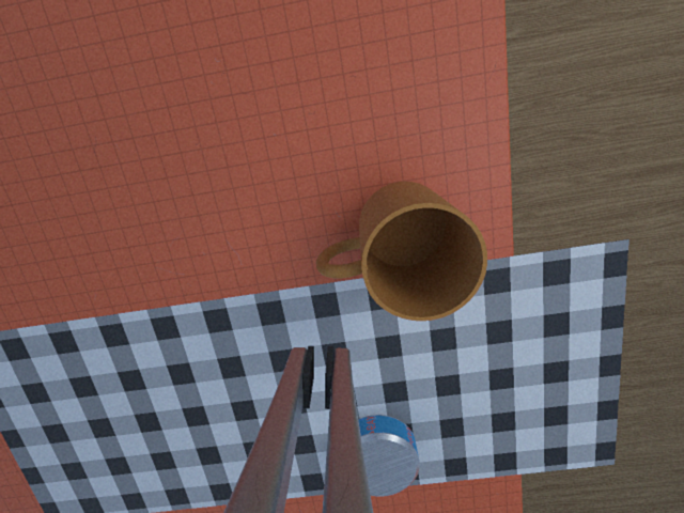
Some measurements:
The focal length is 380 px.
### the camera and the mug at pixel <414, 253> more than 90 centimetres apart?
no

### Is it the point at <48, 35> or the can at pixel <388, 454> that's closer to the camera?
The point at <48, 35> is nearer the lens.

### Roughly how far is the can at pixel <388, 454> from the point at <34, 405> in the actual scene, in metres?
I get 0.398 metres.

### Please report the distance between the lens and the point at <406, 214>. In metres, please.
0.351 metres, roughly.

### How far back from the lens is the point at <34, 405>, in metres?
About 0.433 metres from the camera.

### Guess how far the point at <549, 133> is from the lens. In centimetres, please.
Somewhere near 121.7 centimetres.

